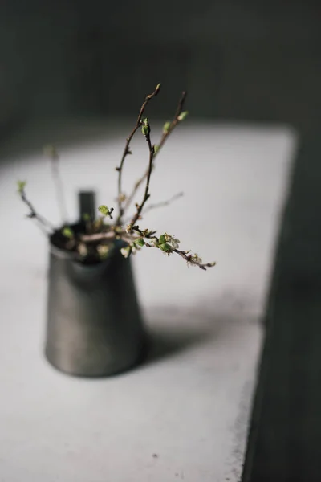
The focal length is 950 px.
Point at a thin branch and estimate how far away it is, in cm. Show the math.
Position in the image: (127, 153)
Edge pixels: (116, 223), (158, 83)
Apparent size = √((158 - 116)² + (223 - 83)²) = 146 px
Physical size ≈ 13.6 cm
Distance from the camera = focal length × physical size / apparent size = 950 × 13.6 / 146 = 88.5 cm
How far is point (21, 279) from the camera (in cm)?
118.3
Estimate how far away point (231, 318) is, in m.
1.110
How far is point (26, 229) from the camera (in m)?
1.315
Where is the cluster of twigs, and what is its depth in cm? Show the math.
Position in the image: (118, 230)
Edge pixels: (83, 259), (185, 93)
Apparent size = √((185 - 83)² + (259 - 93)²) = 195 px
Physical size ≈ 19.4 cm
Distance from the camera = focal length × physical size / apparent size = 950 × 19.4 / 195 = 94.5 cm
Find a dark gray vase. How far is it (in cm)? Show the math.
Position in the image: (92, 316)
Edge pixels: (84, 264), (102, 375)
Apparent size = √((102 - 84)² + (375 - 264)²) = 112 px
Physical size ≈ 11.5 cm
Distance from the camera = focal length × physical size / apparent size = 950 × 11.5 / 112 = 97.5 cm
